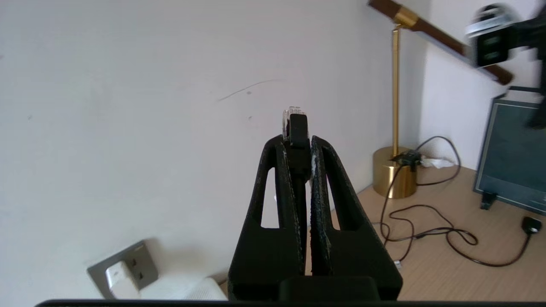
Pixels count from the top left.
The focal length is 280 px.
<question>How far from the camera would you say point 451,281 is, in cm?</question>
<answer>51.0 centimeters</answer>
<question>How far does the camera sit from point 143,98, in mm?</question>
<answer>389 millimeters</answer>
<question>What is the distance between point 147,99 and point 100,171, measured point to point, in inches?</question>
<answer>4.7 inches</answer>
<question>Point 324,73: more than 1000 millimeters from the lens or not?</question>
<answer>No</answer>
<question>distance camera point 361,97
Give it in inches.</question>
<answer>26.9 inches</answer>
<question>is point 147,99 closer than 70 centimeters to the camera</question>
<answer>Yes</answer>
